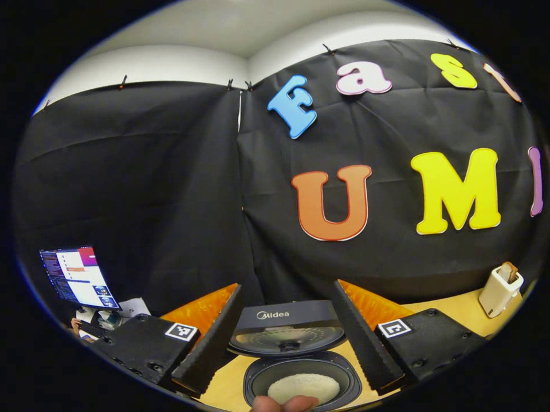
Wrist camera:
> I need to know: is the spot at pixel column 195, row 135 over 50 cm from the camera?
yes
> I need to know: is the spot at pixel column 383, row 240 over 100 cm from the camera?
no
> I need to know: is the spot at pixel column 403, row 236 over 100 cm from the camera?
no
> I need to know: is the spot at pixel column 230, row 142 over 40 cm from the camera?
yes
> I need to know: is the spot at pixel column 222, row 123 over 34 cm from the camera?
yes
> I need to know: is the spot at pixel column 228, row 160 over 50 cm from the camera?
yes
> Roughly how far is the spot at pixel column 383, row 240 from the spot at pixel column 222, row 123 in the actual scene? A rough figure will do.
92 cm
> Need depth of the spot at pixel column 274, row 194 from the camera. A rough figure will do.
78 cm
